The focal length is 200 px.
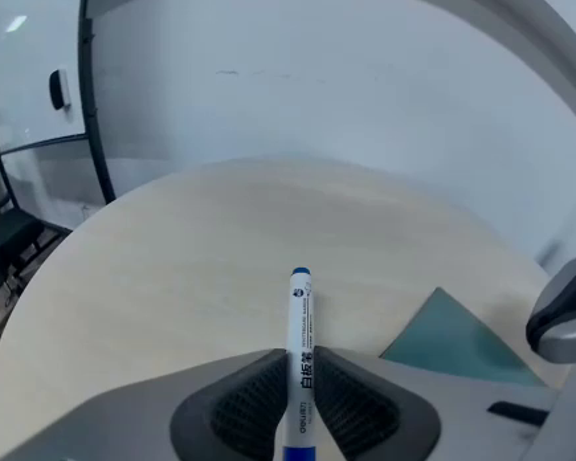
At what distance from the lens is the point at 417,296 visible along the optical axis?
19.6 centimetres

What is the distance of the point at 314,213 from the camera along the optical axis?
12.67 inches

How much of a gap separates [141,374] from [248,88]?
2.540 ft

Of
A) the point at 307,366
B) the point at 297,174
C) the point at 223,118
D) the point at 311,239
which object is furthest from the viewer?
the point at 223,118

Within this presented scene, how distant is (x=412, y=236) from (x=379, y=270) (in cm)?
13.4

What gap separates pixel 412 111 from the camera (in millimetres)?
535

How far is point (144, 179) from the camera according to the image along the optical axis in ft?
2.886

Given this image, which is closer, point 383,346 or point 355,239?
point 383,346

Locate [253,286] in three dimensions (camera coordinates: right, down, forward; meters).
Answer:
(-0.034, 0.055, 0.188)

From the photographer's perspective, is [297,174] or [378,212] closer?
[378,212]

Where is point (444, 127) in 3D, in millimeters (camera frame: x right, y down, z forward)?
(509, -357, 527)

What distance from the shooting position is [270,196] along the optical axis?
1.172ft

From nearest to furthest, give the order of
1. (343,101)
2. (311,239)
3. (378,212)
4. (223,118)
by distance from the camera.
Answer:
(311,239) → (378,212) → (343,101) → (223,118)

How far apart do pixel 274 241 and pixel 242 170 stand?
27.9cm

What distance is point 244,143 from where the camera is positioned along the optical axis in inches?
28.12

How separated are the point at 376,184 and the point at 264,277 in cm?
43.4

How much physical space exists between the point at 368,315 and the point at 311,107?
653 millimetres

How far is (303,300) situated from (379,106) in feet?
2.216

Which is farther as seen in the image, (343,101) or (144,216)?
(343,101)

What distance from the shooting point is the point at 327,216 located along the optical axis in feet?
1.050

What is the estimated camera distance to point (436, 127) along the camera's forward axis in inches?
21.06

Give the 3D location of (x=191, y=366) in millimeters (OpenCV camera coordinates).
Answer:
(-72, 97, 119)

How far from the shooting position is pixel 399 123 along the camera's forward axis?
1.853ft
